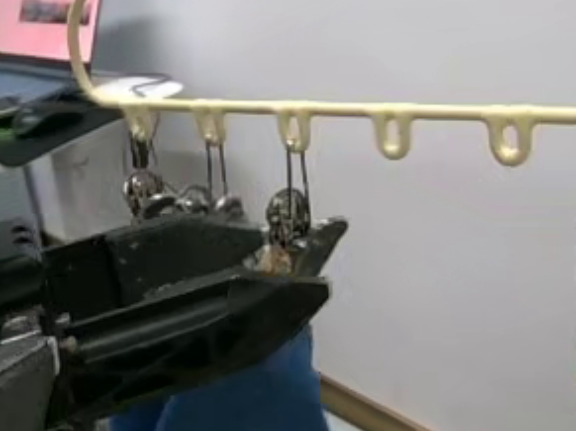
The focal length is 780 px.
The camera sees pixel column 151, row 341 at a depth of sixteen centimetres.
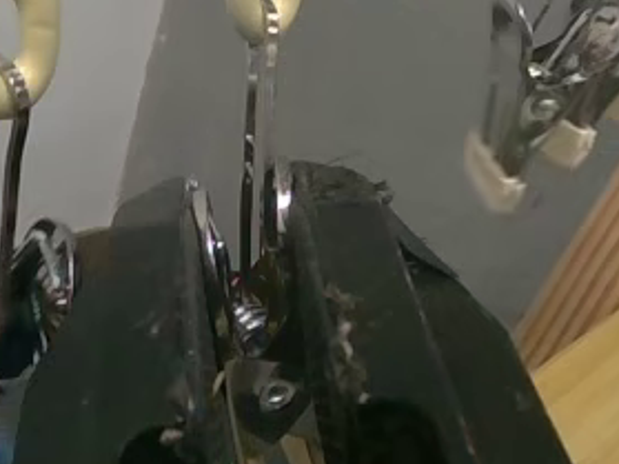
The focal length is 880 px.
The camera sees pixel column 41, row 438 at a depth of seven centimetres.
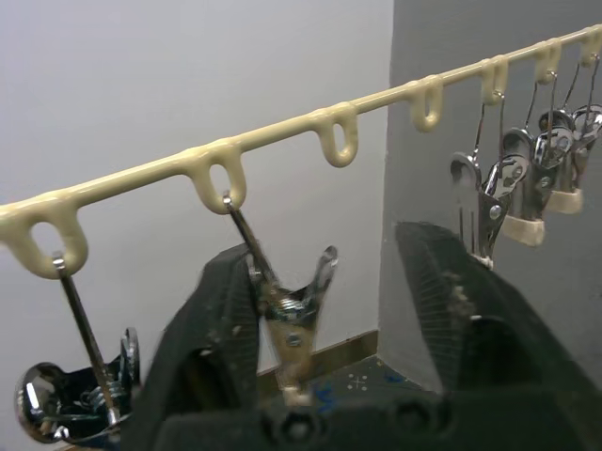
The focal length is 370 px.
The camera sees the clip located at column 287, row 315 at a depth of ten centimetres.
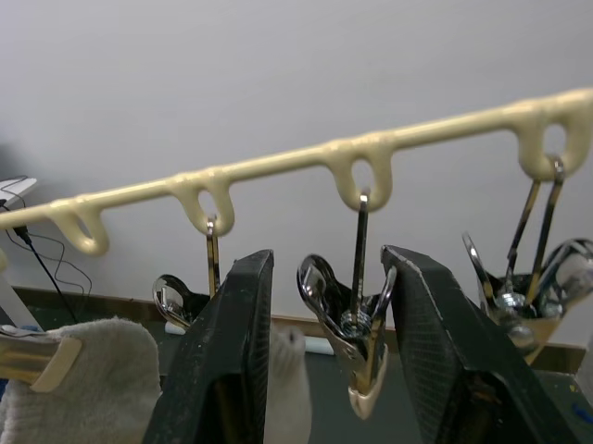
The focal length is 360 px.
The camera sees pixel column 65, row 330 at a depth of thirteen centimetres.
